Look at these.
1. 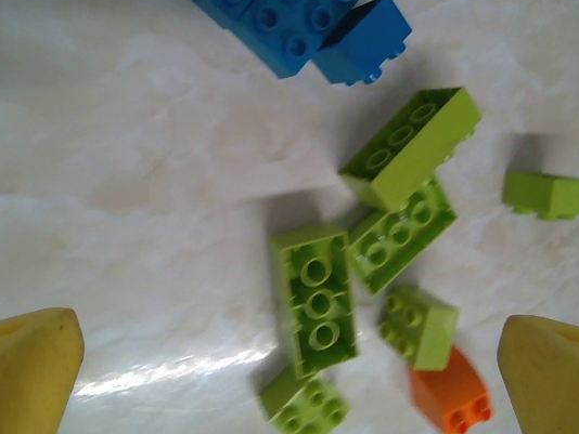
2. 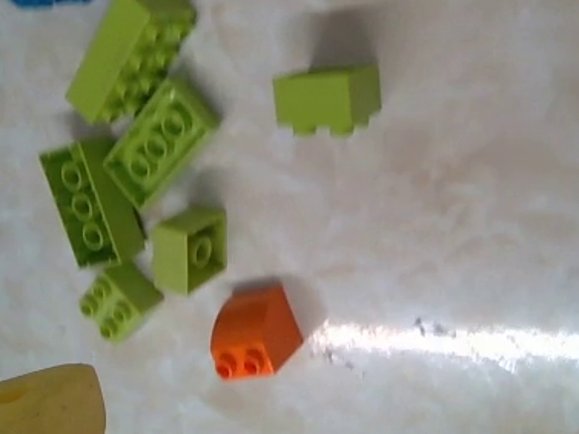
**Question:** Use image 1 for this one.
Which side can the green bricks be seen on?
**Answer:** Right

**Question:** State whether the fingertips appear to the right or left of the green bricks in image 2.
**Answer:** Right

